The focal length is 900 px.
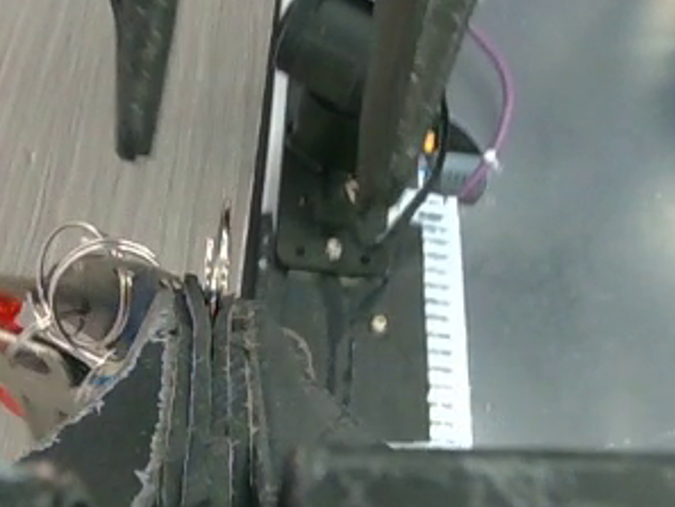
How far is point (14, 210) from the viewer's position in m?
0.534

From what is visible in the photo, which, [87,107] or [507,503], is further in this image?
[87,107]

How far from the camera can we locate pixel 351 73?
18.77 inches

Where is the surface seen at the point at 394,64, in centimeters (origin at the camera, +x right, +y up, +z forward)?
(0.8, 2.9, 13.7)

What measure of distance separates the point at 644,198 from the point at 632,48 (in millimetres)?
147

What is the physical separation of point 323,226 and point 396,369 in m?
0.099

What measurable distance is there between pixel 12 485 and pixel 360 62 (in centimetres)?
45.5

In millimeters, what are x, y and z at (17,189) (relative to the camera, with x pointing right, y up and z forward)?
(-202, 40, 542)

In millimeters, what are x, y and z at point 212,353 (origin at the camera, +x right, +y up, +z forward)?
(-16, -13, 113)

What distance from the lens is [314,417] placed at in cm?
9.1

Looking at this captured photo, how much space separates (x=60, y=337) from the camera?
175mm

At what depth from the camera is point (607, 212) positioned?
621mm

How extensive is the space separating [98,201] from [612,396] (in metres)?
0.330

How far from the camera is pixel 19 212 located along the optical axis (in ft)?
1.751

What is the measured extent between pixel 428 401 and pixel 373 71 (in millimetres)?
392

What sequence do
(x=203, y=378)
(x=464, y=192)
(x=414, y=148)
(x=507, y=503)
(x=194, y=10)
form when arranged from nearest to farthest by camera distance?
(x=507, y=503) → (x=203, y=378) → (x=414, y=148) → (x=464, y=192) → (x=194, y=10)

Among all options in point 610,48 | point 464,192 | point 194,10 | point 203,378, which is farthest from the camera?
point 610,48

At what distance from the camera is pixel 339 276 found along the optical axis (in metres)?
0.548

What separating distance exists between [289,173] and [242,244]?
0.057 meters

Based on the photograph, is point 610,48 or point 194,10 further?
point 610,48

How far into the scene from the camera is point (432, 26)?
0.433ft

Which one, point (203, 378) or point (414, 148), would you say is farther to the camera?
point (414, 148)

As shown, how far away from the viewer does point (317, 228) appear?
1.830ft
